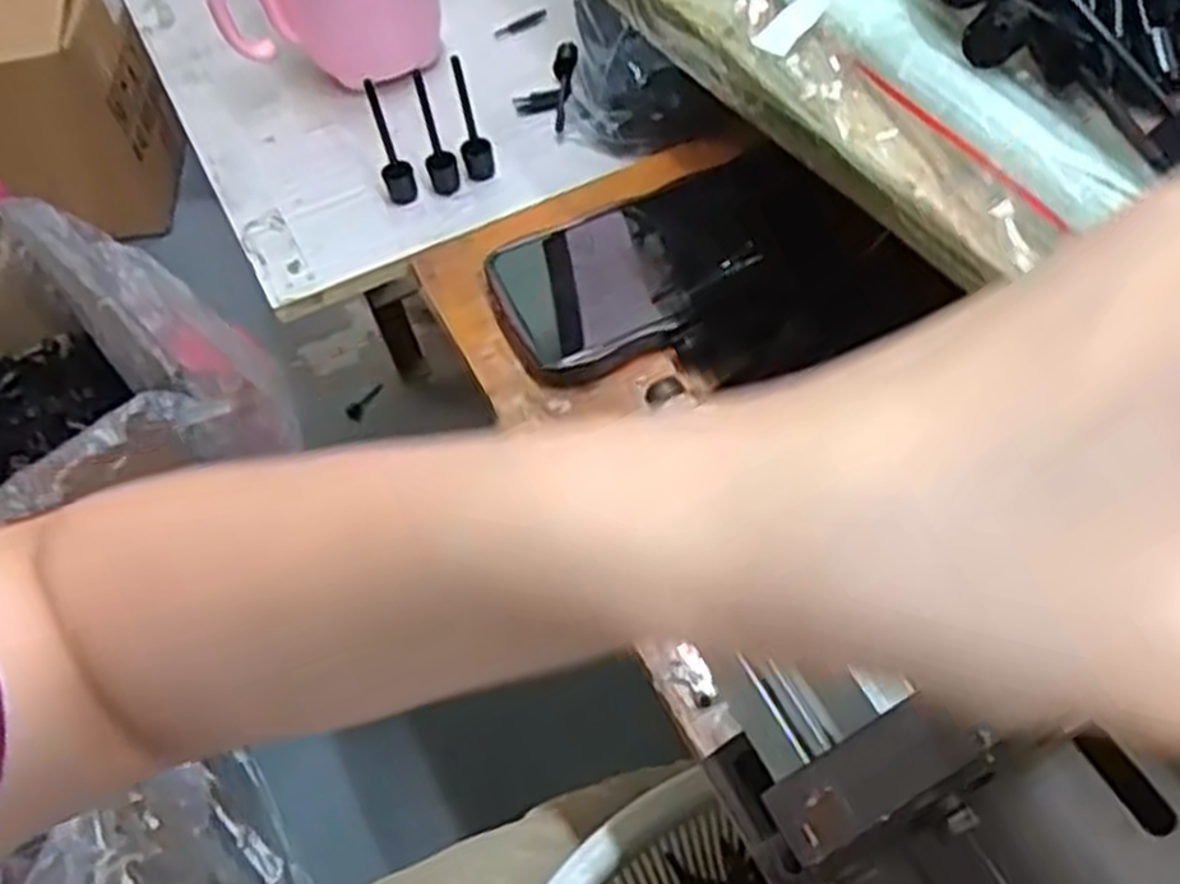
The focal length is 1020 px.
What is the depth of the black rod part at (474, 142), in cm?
48.2
